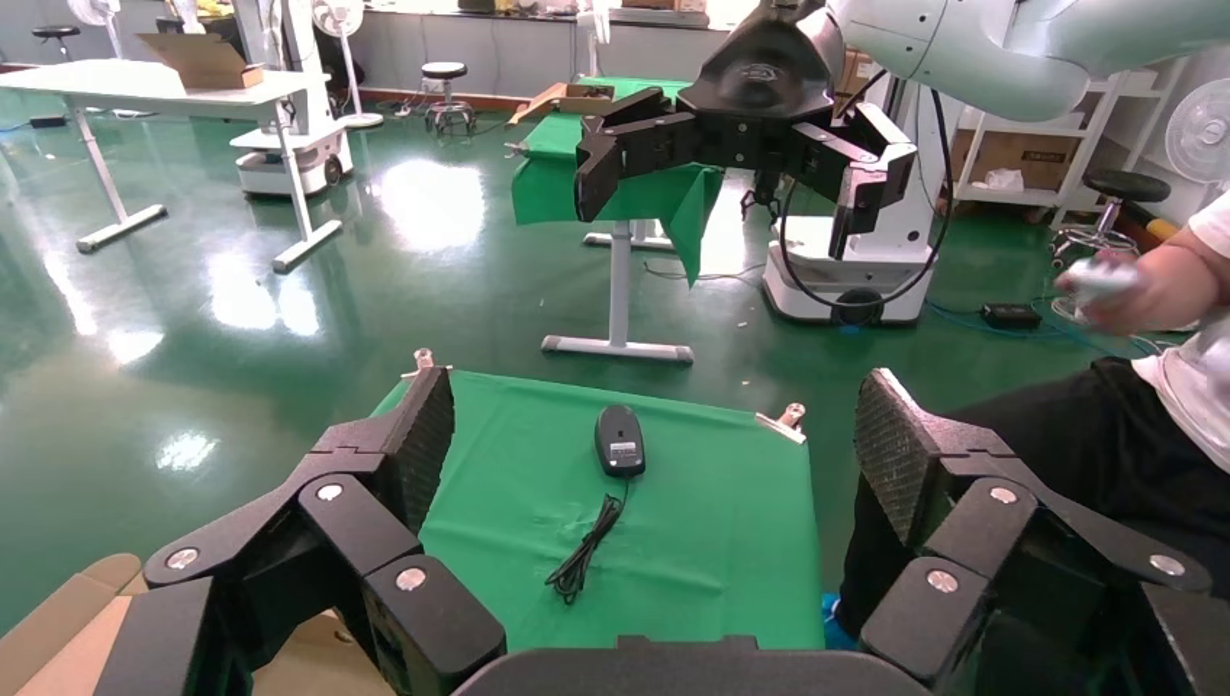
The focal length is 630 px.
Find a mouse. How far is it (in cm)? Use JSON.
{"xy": [620, 440], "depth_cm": 94.5}
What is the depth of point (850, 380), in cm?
306.4
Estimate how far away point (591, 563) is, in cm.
79.7
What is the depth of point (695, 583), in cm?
77.0
